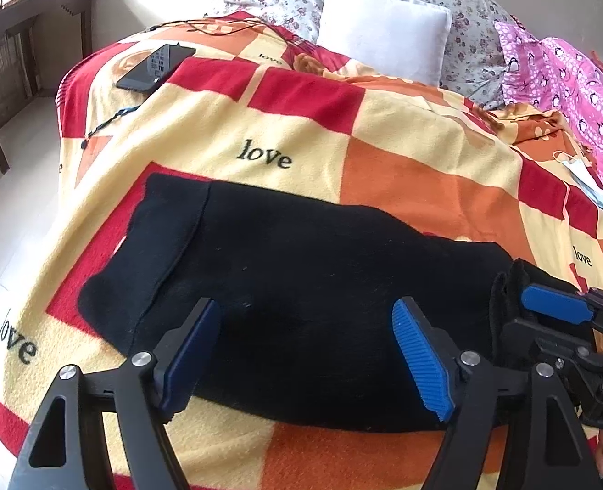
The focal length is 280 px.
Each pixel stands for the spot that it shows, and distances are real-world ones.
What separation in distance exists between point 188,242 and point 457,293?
17.8 cm

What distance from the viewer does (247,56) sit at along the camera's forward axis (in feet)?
1.610

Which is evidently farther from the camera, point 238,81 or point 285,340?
point 238,81

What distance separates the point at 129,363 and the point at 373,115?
305mm

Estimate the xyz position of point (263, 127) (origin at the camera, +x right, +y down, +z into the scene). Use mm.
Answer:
(-38, -117, 264)

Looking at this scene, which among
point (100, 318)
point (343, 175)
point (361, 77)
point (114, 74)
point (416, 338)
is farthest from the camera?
point (361, 77)

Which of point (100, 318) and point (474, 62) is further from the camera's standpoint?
point (474, 62)

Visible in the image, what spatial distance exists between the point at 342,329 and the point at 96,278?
143 millimetres

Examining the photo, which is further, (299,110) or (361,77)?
(361,77)

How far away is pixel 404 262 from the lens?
0.174 m

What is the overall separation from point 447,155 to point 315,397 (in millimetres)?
294

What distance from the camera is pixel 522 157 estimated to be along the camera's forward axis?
0.291 metres

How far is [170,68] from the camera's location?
363 millimetres

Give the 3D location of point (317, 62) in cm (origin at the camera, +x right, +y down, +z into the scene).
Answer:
(3.8, -45.3, 59.8)

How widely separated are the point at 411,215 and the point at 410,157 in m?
0.083

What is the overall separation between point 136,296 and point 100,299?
0.081 feet

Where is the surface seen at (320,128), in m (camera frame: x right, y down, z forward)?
(0.019, -0.118, 0.271)

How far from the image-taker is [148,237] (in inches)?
6.16

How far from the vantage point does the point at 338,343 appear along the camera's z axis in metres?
0.137

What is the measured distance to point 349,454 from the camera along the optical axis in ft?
0.413

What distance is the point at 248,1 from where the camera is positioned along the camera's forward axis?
65.5 centimetres

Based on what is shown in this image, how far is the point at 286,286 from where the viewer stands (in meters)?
0.155

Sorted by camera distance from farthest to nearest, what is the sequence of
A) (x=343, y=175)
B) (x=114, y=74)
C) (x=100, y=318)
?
1. (x=114, y=74)
2. (x=343, y=175)
3. (x=100, y=318)
